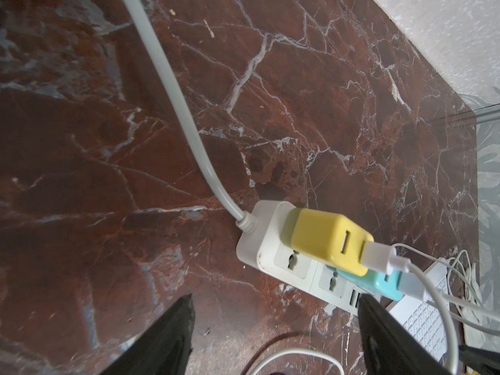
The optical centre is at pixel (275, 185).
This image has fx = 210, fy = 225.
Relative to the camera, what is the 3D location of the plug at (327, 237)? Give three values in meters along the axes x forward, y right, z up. (0.120, 0.030, -0.027)
